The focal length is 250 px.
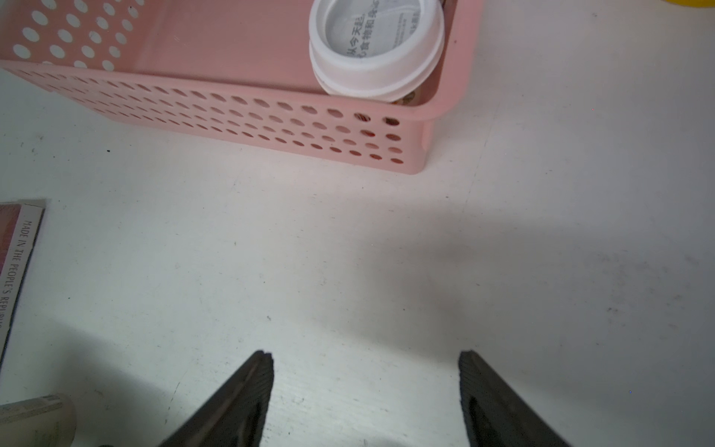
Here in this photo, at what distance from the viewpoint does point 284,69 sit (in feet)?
0.752

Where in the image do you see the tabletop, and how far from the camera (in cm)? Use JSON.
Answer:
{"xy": [348, 239], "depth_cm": 18.5}

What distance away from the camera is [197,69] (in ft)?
0.820

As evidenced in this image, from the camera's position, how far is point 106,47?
0.795 ft

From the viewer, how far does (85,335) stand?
0.695ft

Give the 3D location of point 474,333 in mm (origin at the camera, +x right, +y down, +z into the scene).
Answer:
(73, 65, 158)

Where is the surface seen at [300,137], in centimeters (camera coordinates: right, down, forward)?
(-4.0, -5.4, 17.1)

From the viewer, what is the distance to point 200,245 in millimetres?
208

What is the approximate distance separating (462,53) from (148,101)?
21.0cm

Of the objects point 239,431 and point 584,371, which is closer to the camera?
point 239,431

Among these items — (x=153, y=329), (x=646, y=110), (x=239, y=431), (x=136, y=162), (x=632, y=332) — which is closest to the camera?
(x=239, y=431)

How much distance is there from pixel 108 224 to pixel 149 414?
15.8 centimetres

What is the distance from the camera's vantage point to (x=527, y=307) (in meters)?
0.155

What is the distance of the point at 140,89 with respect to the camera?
0.163 metres

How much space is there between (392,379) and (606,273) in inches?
5.67

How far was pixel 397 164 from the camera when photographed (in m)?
0.172

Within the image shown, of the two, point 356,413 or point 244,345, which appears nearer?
point 356,413

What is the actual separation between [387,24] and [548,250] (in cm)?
15.7
